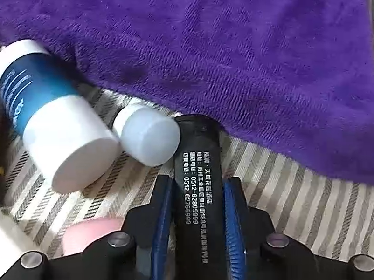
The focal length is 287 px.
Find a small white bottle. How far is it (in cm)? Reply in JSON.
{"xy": [148, 137], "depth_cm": 11.3}
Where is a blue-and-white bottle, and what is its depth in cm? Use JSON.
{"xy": [48, 107], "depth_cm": 10.4}
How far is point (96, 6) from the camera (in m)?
0.177
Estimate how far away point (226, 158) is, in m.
0.133
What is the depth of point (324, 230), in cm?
11.8
